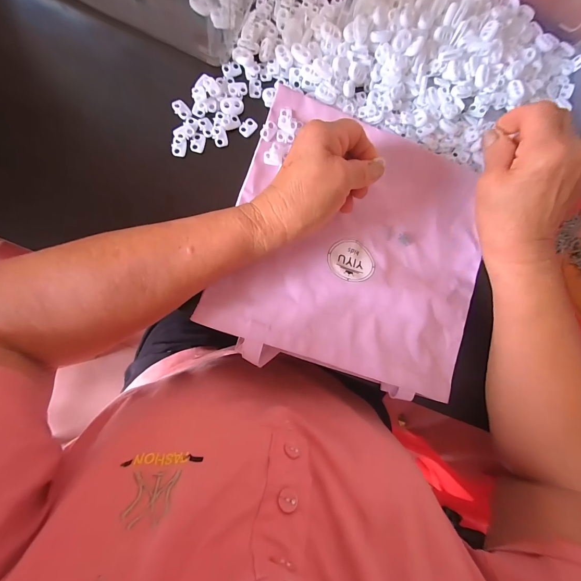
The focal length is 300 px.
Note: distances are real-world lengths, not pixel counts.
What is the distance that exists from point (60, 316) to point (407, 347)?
0.29 metres

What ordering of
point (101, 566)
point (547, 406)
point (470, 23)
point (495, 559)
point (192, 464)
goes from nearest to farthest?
point (101, 566) → point (192, 464) → point (495, 559) → point (547, 406) → point (470, 23)

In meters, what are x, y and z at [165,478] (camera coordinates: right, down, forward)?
(-0.071, 0.108, 0.167)

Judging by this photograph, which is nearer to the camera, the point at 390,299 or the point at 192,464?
the point at 192,464

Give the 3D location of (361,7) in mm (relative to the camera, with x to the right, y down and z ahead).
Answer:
(71, -279, 300)

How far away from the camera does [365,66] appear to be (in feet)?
1.02

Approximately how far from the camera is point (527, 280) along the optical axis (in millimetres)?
246

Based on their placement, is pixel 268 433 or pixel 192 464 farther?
pixel 268 433

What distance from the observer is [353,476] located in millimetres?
208

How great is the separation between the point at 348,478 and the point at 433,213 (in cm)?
27.1

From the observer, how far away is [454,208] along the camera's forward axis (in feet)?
1.07

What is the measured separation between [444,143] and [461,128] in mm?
30

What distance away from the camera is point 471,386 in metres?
0.30

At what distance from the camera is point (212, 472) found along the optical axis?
0.17 meters

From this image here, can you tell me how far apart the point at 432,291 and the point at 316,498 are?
217 millimetres

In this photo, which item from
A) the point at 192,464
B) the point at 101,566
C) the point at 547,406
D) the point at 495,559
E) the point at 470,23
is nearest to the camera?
the point at 101,566

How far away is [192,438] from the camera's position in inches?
7.51

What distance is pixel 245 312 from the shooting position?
0.27 meters

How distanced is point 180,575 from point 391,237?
30.0 cm

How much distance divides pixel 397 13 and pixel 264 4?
135 mm

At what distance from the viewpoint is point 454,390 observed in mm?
294

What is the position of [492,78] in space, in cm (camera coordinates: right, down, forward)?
(21.6, -22.5, 32.1)

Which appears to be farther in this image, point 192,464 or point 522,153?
point 522,153
